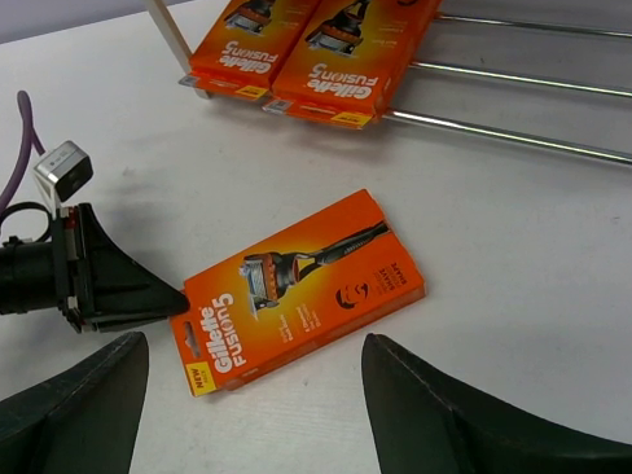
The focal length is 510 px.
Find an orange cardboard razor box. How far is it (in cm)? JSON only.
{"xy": [333, 272], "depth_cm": 39.7}
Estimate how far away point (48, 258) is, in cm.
39.3
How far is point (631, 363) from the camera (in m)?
0.329
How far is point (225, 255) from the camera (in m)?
0.468
